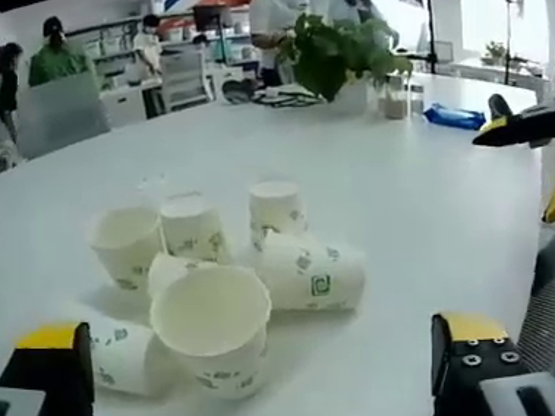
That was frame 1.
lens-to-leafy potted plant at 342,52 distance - 71.0 cm.
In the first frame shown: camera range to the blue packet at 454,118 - 70.1 cm.
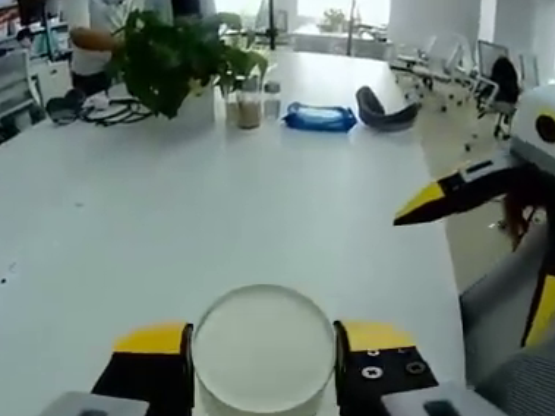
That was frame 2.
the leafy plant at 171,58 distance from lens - 55.1 cm.
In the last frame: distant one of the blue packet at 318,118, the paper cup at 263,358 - The blue packet.
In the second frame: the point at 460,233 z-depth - 168.4 cm.
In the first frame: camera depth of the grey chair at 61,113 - 119.1 cm.
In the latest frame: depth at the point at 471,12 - 357.9 cm.
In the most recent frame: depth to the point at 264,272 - 38.2 cm.
